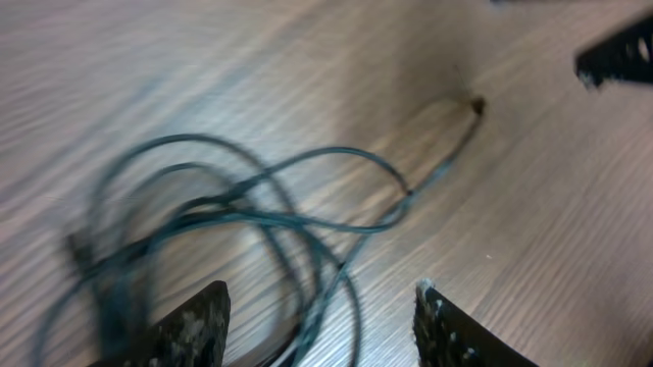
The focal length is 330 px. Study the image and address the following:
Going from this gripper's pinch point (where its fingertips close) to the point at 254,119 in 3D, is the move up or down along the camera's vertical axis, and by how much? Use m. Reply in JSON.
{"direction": "up", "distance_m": 0.079}

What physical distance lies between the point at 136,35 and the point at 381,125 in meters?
0.181

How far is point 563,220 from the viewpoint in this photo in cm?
32.7

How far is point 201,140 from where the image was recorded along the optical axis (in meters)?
0.221

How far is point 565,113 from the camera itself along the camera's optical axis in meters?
0.336

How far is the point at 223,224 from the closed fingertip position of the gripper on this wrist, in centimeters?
14.5

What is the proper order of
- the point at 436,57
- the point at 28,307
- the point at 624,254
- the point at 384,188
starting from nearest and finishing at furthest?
the point at 28,307 → the point at 384,188 → the point at 436,57 → the point at 624,254

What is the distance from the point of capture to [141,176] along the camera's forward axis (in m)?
0.208

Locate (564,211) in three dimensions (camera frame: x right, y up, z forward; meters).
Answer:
(0.237, -0.027, 0.328)

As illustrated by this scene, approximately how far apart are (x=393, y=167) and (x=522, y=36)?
0.653 ft

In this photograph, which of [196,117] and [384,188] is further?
[384,188]

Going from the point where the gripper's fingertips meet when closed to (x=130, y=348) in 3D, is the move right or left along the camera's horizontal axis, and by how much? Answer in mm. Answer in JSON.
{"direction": "left", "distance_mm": 34}

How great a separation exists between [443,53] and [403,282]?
0.655 feet

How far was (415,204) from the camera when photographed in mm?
272

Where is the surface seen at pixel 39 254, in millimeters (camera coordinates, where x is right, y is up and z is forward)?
(-166, -41, 189)

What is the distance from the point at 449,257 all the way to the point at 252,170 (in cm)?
17.8

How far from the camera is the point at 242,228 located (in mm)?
227

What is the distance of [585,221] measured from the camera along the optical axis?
33.7 cm

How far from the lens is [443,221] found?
280 millimetres

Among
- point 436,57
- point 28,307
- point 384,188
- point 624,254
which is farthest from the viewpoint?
point 624,254

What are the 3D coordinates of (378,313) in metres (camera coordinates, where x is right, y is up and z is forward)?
(0.039, -0.100, 0.256)

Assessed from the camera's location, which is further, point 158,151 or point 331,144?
point 331,144

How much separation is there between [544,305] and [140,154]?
36.7 cm

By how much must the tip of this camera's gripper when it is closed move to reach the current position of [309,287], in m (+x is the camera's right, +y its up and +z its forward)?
(-0.012, -0.041, 0.144)

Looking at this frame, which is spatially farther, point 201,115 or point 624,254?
point 624,254

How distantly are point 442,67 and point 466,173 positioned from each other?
0.095 meters

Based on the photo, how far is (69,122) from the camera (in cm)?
19.7
